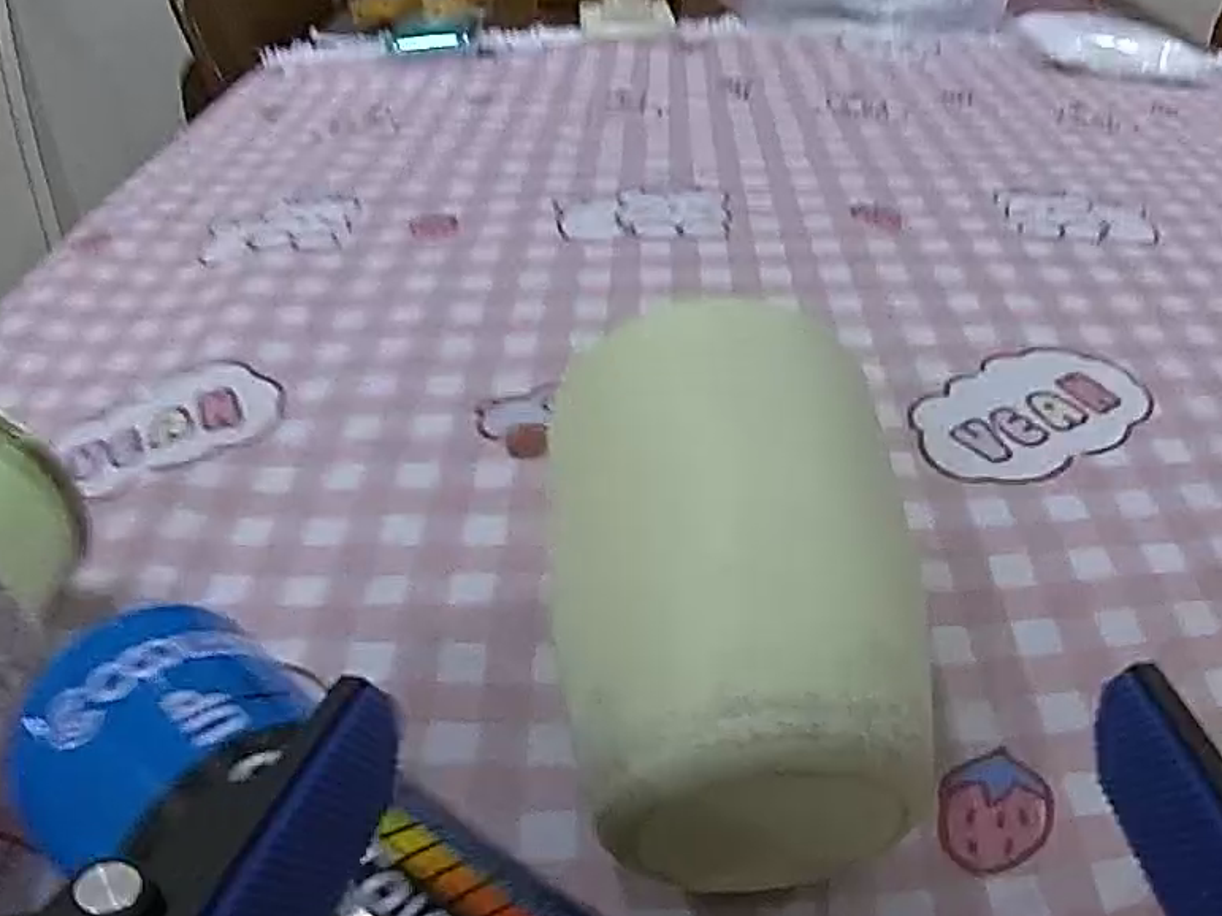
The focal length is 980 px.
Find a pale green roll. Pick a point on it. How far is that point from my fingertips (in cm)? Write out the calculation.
Where the fingertips would meet: pixel (740, 673), depth ≈ 13.1 cm
Pale green roll: pixel (737, 614), depth ≈ 15.6 cm
Ahead = object depth - fingertip depth = 15.6 - 13.1 = 2.5 cm
Right of the fingertips ≈ 0.0 cm
Down from the fingertips ≈ -0.3 cm
Total distance = √(ahead² + right² + down²) = √(2.5² + 0.0² + (-0.3)²) = 2.5 cm
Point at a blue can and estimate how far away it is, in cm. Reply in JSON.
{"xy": [165, 685], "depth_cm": 14.0}
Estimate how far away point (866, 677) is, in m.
0.150
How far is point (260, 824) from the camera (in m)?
0.079
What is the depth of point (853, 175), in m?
0.480
